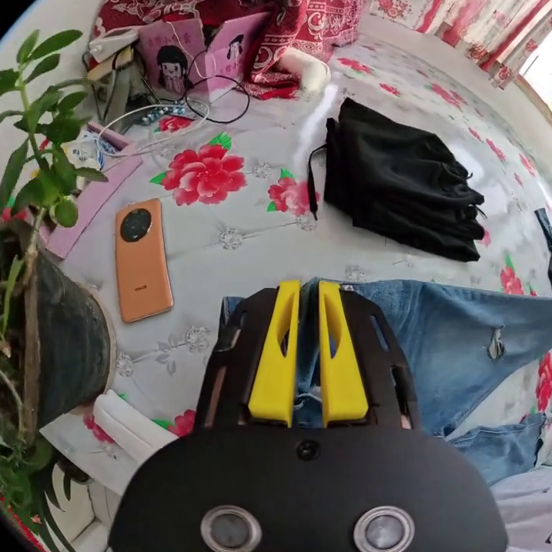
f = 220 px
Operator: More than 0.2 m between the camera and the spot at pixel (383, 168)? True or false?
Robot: true
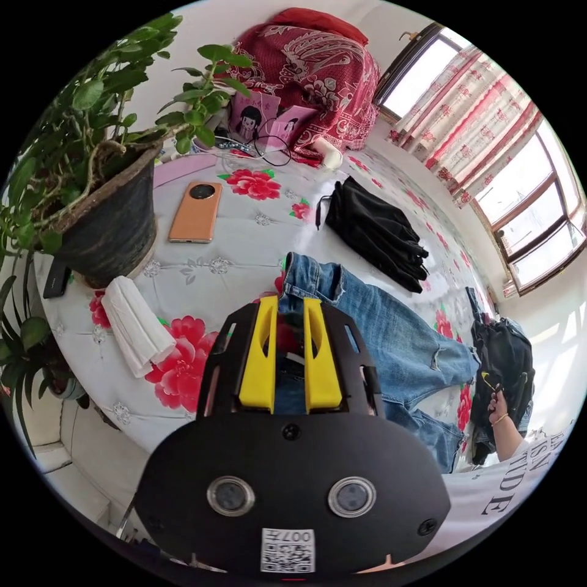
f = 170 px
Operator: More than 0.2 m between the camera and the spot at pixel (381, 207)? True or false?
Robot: true
